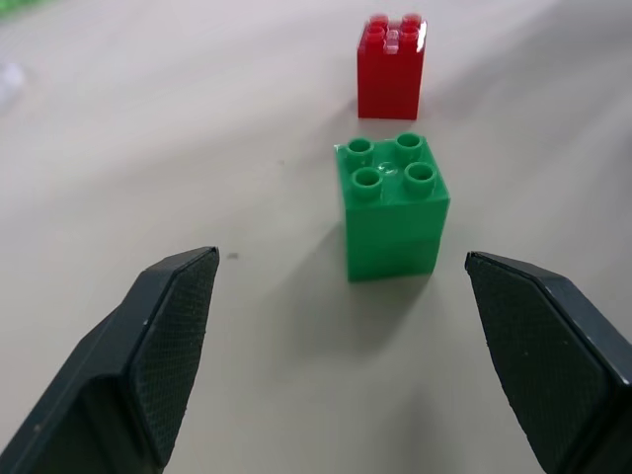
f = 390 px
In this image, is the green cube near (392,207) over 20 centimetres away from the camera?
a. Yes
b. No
b
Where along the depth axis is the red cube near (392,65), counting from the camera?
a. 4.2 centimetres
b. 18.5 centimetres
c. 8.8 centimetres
b
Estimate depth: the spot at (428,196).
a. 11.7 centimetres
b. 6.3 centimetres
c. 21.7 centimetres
a
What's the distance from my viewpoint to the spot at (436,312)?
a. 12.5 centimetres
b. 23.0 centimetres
a
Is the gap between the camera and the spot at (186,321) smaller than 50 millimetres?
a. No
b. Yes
a
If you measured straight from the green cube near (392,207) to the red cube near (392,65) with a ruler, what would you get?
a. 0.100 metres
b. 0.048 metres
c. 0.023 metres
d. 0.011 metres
a
